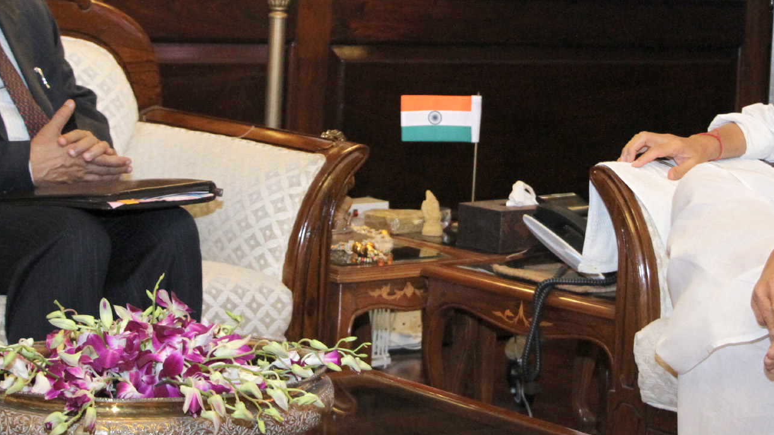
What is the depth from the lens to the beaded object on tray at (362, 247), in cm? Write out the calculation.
Opposite edges: (331, 245), (393, 247)
Physical span parallel to the image plane ≈ 13.0 cm
Span in the image = sqrt((393 - 331)^2 + (247 - 245)^2) = 62 px
Focal length ≈ 1270 px
Distance from the camera = focal length * physical span / span in the image = 1270 * 13.0 / 62 = 266.3 cm
